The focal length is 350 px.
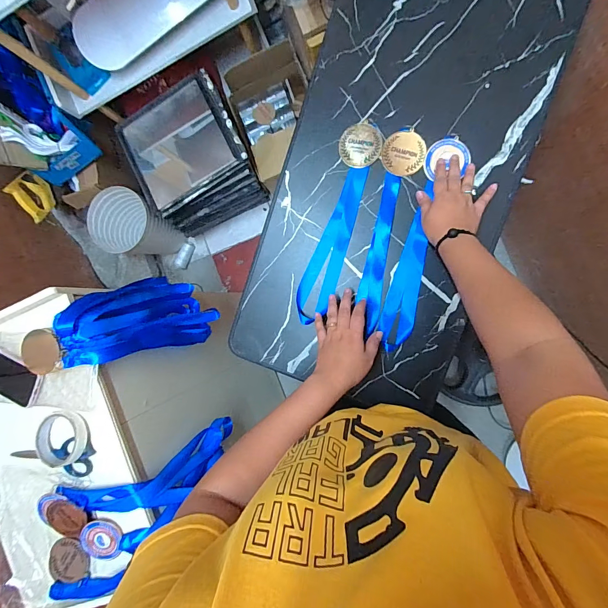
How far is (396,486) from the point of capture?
0.28m

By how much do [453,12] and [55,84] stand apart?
40.76 inches

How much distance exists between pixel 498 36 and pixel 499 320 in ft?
1.63

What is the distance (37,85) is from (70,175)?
26.0 cm

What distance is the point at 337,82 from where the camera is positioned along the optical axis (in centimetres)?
61.5

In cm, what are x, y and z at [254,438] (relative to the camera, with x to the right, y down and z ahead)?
(-6.4, 17.5, 45.1)

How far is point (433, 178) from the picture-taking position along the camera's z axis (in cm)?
58.8

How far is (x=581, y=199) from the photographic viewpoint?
78.6 cm

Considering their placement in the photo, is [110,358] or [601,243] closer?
[110,358]

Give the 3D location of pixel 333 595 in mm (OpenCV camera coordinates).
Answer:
(19, 189, 224)

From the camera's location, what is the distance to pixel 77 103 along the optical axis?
1.02 metres

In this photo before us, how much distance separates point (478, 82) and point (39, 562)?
111.9 cm

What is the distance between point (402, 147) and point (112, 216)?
1051mm

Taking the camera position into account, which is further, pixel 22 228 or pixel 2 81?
pixel 22 228

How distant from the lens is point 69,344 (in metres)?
0.56

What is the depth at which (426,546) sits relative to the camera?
0.749 ft

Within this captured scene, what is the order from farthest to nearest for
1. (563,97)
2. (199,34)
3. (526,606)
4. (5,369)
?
(199,34)
(563,97)
(5,369)
(526,606)

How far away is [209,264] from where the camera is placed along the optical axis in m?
1.46

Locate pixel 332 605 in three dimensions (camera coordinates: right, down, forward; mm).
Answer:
(18, 191, 218)

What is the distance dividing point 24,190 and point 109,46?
1.636ft

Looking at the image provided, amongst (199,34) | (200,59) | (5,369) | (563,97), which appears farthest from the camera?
(200,59)

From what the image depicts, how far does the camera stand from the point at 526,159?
56.9 centimetres

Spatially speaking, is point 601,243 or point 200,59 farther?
point 200,59
